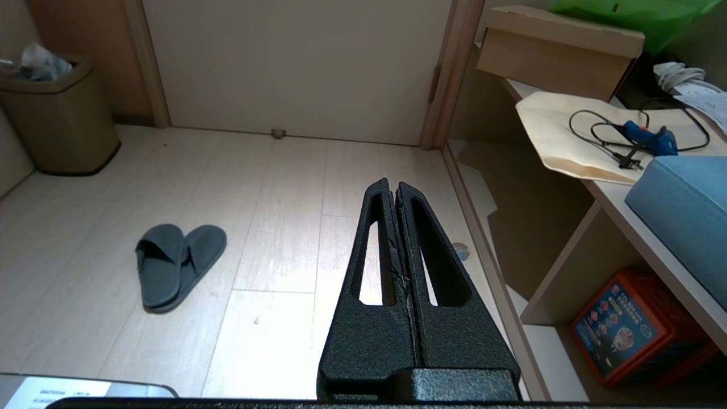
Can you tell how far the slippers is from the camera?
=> About 85.6 cm
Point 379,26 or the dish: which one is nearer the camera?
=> I can't see the dish here.
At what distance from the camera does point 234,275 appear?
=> About 90.1 cm
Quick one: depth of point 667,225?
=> About 48.3 cm
